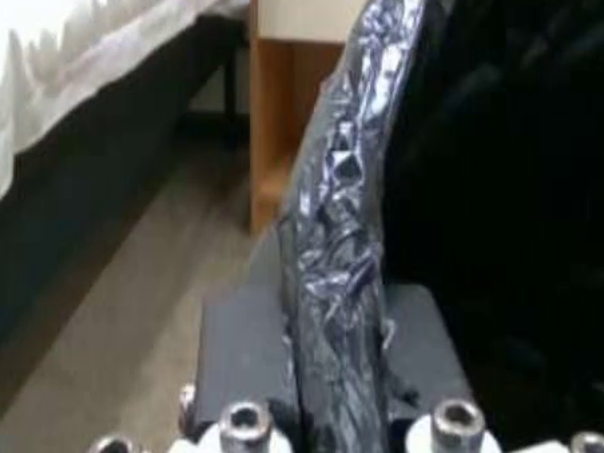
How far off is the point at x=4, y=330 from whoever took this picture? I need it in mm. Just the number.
611
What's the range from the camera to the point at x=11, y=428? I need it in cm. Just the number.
80.4
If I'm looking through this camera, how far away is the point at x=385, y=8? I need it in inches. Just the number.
5.0
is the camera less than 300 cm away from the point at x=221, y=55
Yes.
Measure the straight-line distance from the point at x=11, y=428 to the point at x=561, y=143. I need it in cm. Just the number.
78.7
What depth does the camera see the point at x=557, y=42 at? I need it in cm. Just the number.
17.9
